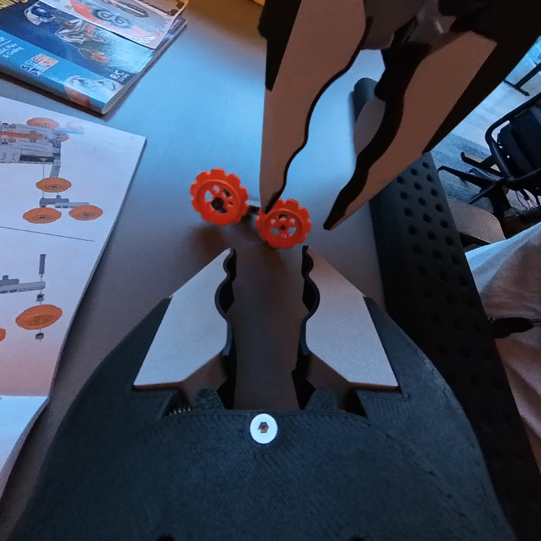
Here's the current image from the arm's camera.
Input: How far does the camera sit from the blue box located at 73,58 in inches?
Output: 7.3
Input: Please report the distance between the lens and the office chair located at 512,146. [inches]
Output: 51.9
Input: Compare the dark table located at 190,131 with the open instruction booklet located at 58,234: which one is closer to the camera?
Output: open instruction booklet
Input: How much farther from the camera is pixel 340,102 than the black perforated strip located at 424,263 in inches?
Output: 4.1
Input: Tell me how far into the scene pixel 200,467 sits, measured from the camera. [inches]
Output: 1.8
Input: what's the gap in depth from pixel 366,19 to pixel 445,330
[inches]
Output: 3.9
